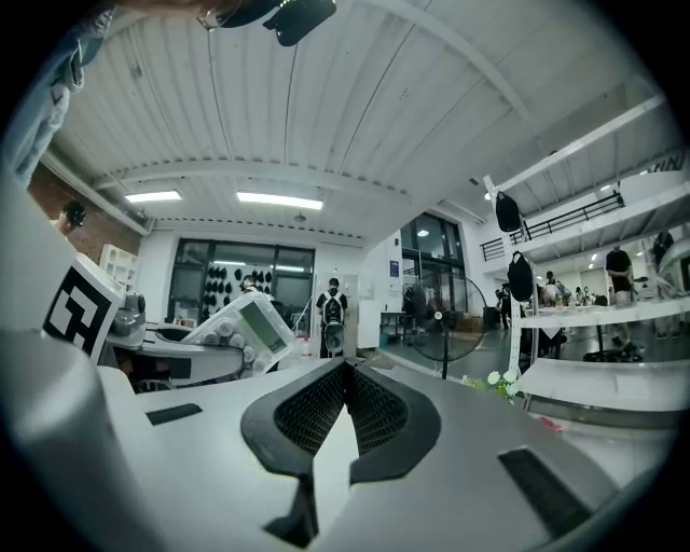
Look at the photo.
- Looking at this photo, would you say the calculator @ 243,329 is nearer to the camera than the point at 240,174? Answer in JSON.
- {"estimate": true}
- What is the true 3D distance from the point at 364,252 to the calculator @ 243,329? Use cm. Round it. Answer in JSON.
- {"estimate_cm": 404}
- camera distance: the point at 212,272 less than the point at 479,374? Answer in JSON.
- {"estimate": false}
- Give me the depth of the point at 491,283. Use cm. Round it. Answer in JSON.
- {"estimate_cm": 575}
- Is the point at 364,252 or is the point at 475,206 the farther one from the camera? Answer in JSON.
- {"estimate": "point at 475,206"}
